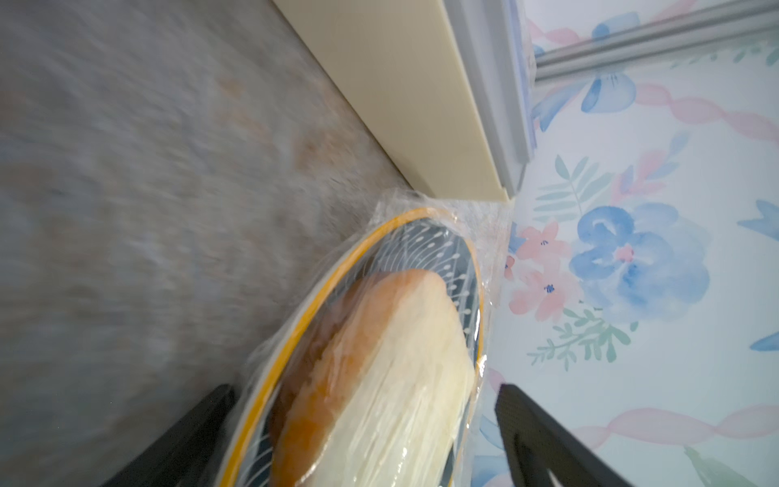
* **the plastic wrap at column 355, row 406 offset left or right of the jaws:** Left: 0.6 centimeters
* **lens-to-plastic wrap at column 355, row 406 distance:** 9.1 centimeters
